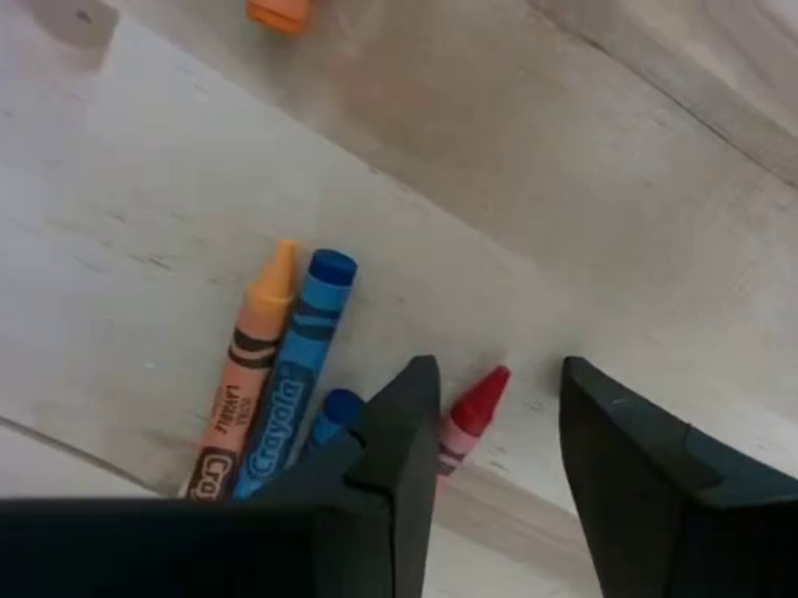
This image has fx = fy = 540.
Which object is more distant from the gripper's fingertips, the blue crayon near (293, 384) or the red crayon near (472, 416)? the blue crayon
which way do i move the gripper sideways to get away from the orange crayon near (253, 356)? right
